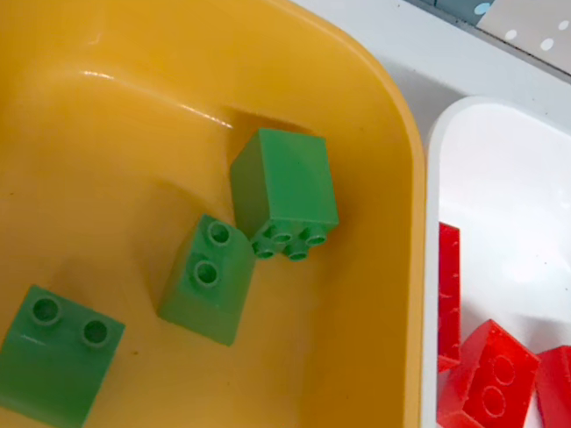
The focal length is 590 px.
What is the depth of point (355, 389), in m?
0.214
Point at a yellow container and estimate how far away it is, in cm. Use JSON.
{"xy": [105, 60], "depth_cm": 24.4}
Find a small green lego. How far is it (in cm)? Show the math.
Pixel: (281, 170)
Edges: (232, 201), (332, 186)
Size in pixels = √((332 - 232)² + (201 - 186)²) = 101 px
Actual size ≈ 4.2 cm
Distance from the camera = focal length × actual size / size in pixels = 590 × 4.2 / 101 = 24.5 cm
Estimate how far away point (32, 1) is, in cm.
20.7
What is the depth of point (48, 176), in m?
0.230
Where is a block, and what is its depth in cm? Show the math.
Pixel: (64, 338)
Edges: (30, 416), (77, 305)
Size in pixels = √((77 - 30)² + (416 - 305)²) = 121 px
Actual size ≈ 3.9 cm
Distance from the camera = focal length × actual size / size in pixels = 590 × 3.9 / 121 = 19.0 cm
